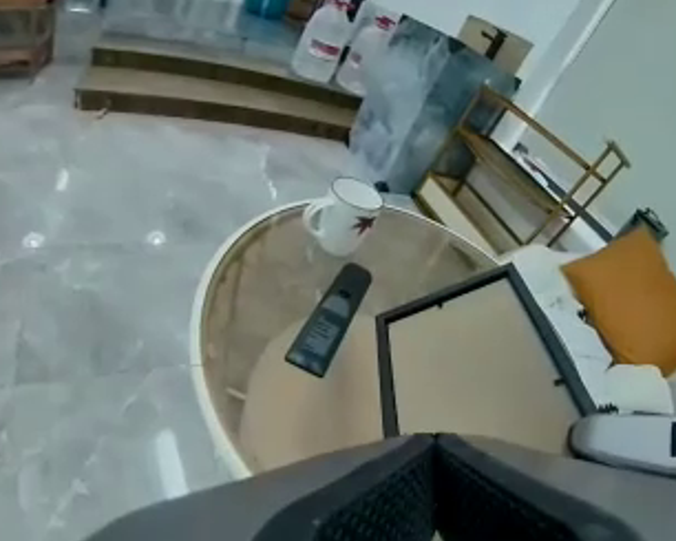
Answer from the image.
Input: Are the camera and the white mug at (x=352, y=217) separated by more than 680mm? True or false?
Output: false
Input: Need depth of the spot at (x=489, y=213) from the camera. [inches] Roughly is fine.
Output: The distance between the lens and the spot at (x=489, y=213) is 65in.
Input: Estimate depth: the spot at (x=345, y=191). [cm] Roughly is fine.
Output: The range from the camera to the spot at (x=345, y=191) is 45cm.
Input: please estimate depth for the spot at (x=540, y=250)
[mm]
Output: The camera is separated from the spot at (x=540, y=250) by 1100mm.
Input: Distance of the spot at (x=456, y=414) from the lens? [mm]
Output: From the viewpoint of this photo, the spot at (x=456, y=414) is 227mm away.
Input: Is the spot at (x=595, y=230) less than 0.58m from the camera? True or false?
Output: false
